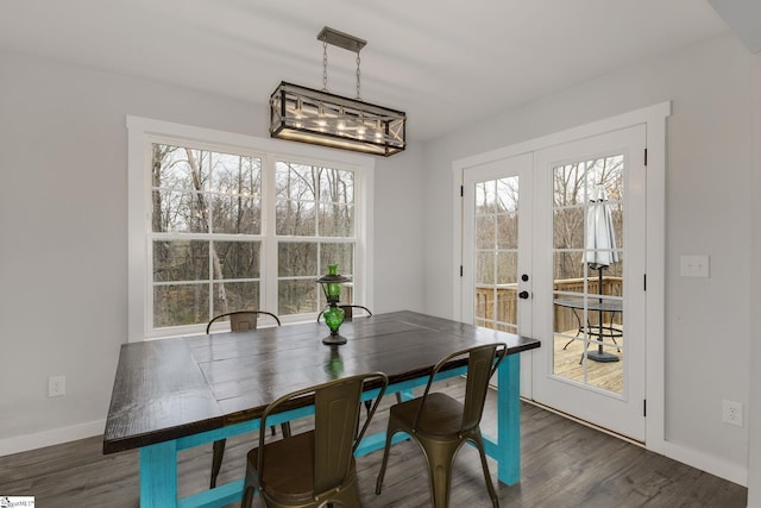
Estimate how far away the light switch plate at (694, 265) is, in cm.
229.9
